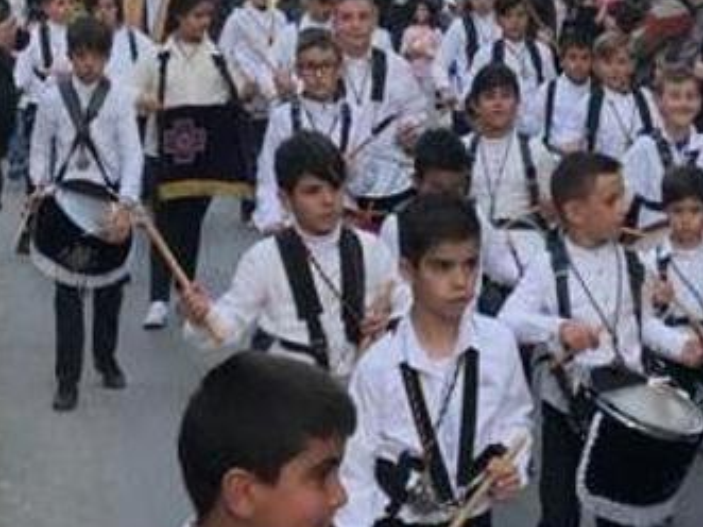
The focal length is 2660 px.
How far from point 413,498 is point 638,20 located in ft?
36.9

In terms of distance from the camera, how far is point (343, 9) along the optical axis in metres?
13.8

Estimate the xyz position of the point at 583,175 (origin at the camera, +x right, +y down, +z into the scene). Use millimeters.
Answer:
(699, -267, 8035)

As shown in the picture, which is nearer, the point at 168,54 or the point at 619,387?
the point at 619,387

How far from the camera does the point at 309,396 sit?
12.7 feet

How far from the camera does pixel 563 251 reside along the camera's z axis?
8.08m

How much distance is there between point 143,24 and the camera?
18.8 metres

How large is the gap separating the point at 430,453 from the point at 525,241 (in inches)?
150

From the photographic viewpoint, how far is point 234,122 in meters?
13.9

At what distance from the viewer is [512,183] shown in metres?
11.1

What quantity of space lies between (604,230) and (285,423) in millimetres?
4273

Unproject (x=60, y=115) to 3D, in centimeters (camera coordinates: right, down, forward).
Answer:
(-130, -66, 1205)

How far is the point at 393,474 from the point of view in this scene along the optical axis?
21.0ft

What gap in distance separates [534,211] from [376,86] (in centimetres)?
255

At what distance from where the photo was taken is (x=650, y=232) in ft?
32.8

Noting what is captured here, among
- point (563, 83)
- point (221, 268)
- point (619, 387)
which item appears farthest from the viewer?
point (221, 268)

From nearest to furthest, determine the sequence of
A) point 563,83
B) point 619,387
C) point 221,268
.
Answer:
point 619,387, point 563,83, point 221,268

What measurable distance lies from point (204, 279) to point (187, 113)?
1.95 metres

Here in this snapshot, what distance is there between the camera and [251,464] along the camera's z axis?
385 centimetres

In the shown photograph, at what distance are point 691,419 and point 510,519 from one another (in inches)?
96.0

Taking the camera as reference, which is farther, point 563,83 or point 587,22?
point 587,22

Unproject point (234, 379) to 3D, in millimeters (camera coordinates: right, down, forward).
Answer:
(-171, 170, 3920)

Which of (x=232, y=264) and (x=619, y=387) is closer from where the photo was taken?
(x=619, y=387)
